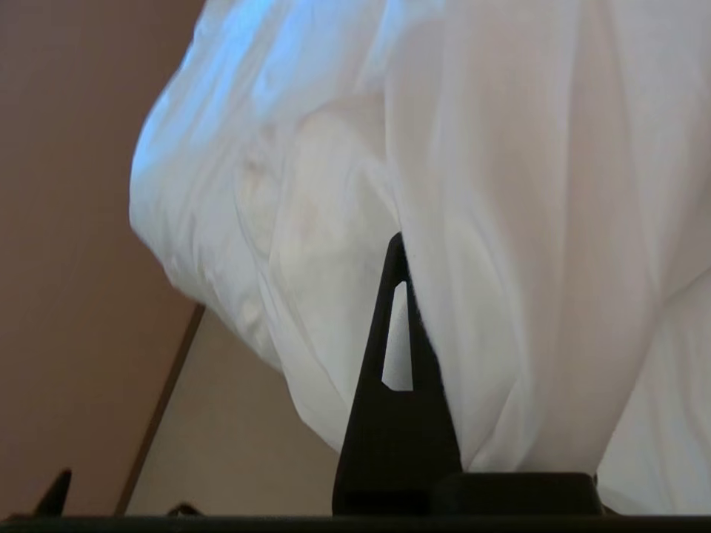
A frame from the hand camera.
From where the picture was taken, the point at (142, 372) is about 1829 mm away.
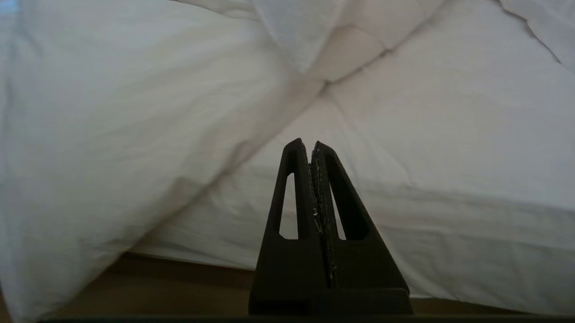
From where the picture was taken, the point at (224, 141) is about 347 mm away.
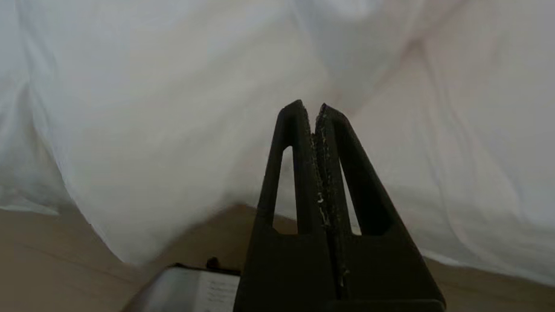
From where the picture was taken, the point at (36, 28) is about 382 mm away.
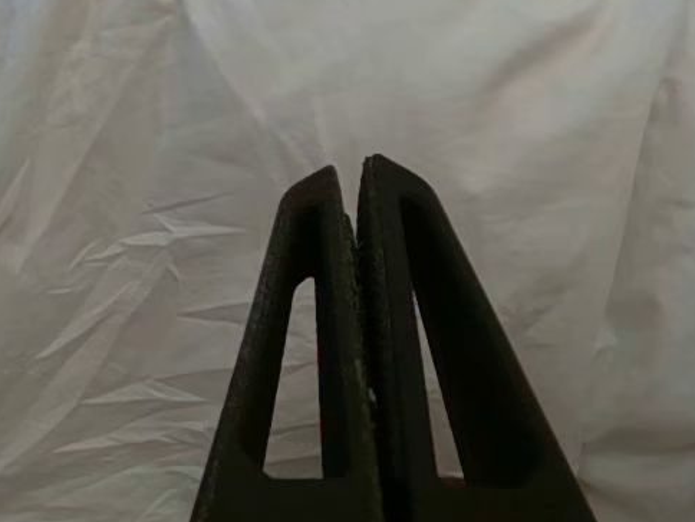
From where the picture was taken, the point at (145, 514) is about 551 mm away.
